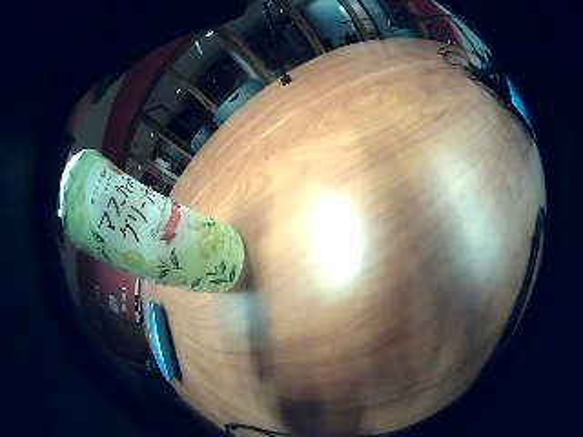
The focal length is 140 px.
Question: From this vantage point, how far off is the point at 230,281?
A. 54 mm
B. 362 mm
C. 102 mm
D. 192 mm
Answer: C. 102 mm

